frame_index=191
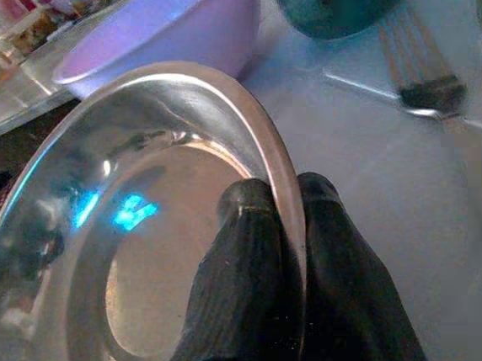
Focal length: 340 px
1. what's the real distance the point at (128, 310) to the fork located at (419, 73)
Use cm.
approx 15.2 cm
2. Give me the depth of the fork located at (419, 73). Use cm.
13.2 cm from the camera.
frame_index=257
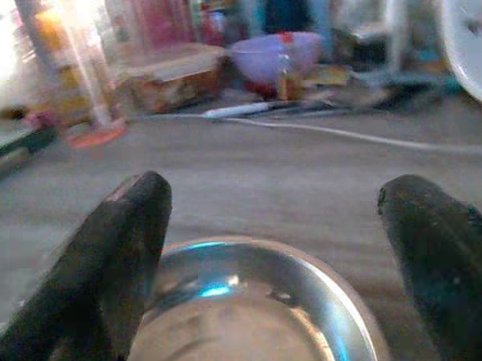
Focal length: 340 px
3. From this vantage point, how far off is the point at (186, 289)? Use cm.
About 18.0 cm from the camera.
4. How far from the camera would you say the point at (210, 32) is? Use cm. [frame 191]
16.6 cm from the camera.
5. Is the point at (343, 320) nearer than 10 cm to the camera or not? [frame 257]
no
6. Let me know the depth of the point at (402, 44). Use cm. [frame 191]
It's 14.8 cm away.
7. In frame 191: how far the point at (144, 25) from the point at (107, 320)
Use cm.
Close to 21.4 cm.
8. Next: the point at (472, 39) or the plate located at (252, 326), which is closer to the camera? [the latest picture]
Going with the plate located at (252, 326).
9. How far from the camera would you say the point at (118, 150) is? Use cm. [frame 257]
Around 38.3 cm.
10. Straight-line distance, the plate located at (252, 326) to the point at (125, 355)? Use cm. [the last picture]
Straight line: 9.8 cm.
